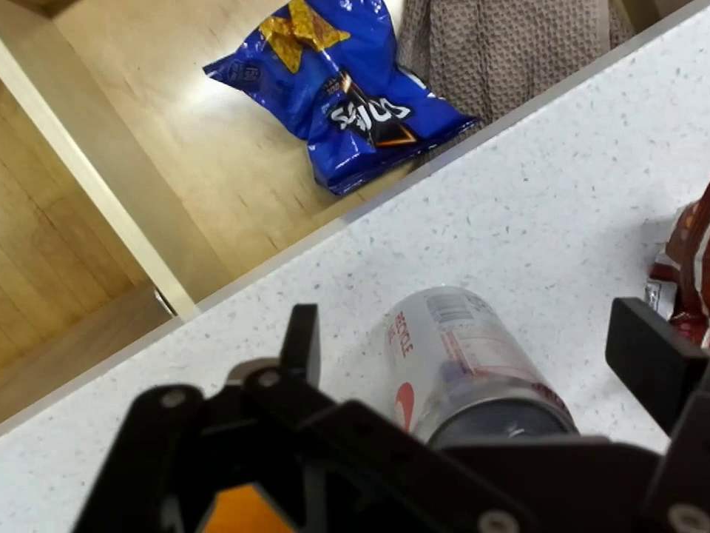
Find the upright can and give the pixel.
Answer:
[447, 355]

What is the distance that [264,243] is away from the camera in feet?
1.34

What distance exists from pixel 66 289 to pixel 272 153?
93.6 centimetres

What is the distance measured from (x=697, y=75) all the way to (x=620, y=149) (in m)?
0.05

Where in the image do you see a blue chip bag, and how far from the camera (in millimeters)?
(359, 104), 331 millimeters

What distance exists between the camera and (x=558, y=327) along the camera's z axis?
27.6cm

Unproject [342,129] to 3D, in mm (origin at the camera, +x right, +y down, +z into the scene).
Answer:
(-8, -86, 340)

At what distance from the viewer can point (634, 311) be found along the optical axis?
0.479ft

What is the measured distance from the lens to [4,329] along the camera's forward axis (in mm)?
1164

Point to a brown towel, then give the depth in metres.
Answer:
(506, 44), 0.342 metres

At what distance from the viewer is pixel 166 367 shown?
26.2 centimetres

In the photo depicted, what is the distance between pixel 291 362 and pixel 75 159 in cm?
24.8

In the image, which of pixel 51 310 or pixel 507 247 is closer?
pixel 507 247

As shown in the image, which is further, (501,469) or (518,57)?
(518,57)

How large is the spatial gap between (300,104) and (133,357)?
0.591ft

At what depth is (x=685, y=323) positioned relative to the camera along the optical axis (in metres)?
0.25

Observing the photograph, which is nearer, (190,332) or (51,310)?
(190,332)

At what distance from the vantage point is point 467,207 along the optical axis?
255mm

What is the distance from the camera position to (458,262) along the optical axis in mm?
262

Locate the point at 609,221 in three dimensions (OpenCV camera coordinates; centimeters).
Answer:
(12.4, -2.2, 26.2)
